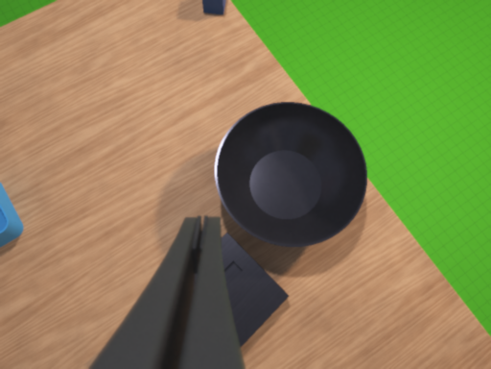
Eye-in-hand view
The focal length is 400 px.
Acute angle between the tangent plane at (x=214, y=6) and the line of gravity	0 deg
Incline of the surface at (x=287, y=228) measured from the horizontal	40 deg
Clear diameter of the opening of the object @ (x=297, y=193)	14.5 cm
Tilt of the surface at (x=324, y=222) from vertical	43 deg
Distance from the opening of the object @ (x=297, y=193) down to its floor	4.5 cm
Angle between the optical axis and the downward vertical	17 deg
